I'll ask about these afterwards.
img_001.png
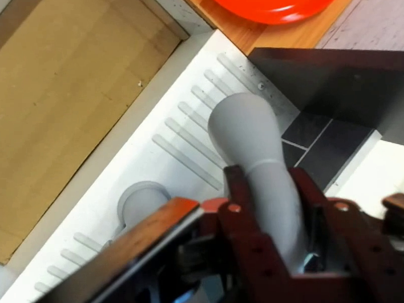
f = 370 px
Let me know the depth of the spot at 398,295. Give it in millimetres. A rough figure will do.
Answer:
About 79 millimeters
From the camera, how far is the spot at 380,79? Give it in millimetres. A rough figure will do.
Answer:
About 199 millimeters
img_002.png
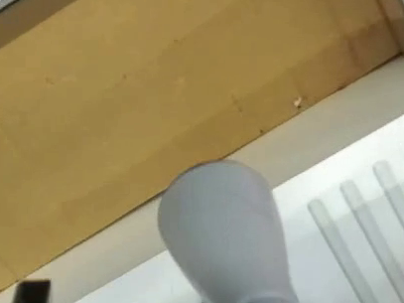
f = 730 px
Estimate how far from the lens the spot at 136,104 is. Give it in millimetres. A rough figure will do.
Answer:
About 461 millimeters
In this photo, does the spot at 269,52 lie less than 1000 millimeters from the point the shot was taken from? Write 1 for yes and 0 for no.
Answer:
1
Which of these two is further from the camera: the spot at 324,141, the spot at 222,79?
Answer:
The spot at 222,79
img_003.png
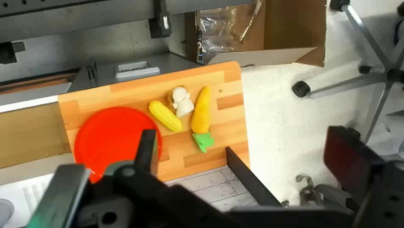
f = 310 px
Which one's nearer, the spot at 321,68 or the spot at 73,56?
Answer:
The spot at 73,56
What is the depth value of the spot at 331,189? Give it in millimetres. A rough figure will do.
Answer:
About 1517 millimeters
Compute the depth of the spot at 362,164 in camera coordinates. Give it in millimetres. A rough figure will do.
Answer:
About 132 millimeters
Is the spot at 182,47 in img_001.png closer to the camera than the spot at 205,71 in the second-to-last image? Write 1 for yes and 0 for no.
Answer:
1
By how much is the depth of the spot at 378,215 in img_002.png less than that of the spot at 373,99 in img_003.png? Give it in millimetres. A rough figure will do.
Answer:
1141 millimeters
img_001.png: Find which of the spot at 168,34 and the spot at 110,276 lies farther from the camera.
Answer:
The spot at 168,34
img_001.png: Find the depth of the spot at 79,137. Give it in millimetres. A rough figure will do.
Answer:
About 411 millimeters
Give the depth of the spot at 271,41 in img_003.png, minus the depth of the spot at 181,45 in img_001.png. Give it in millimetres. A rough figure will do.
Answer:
817 millimeters
